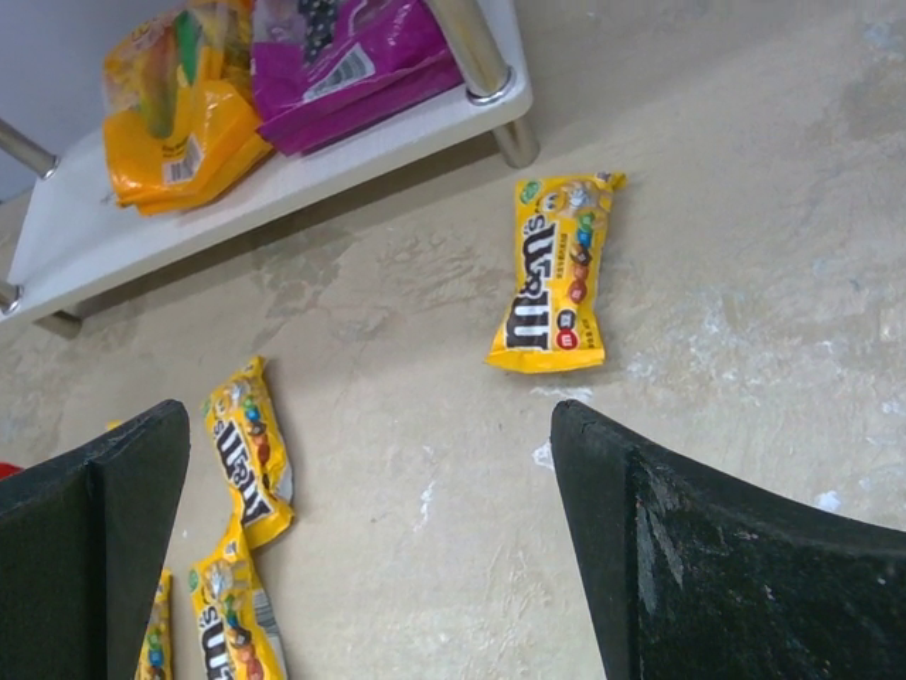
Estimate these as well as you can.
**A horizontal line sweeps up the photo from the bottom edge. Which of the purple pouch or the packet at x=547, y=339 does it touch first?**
The packet.

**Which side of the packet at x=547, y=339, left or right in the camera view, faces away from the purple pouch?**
Right.

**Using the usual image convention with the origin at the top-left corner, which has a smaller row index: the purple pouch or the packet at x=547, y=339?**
The purple pouch.

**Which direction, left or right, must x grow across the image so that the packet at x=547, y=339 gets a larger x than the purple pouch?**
Right.

